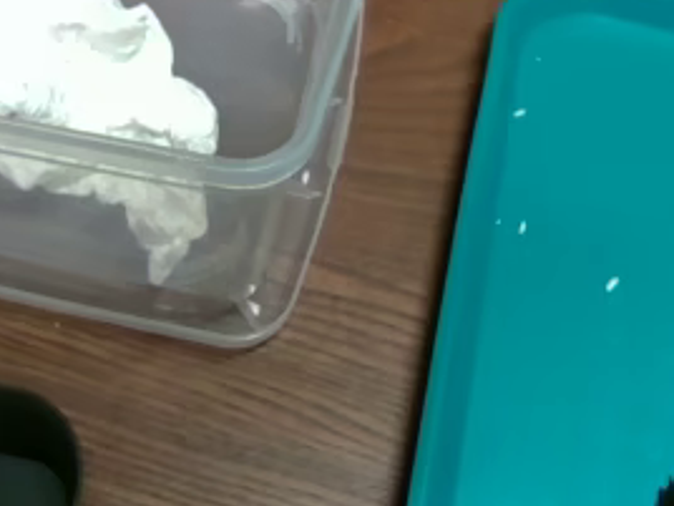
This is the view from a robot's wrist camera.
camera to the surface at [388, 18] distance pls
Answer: 36.7 cm
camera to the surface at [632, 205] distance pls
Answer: 32.8 cm
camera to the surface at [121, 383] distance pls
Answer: 27.0 cm
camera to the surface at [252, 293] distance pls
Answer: 28.6 cm
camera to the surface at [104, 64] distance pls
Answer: 29.3 cm
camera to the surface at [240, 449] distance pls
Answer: 26.6 cm
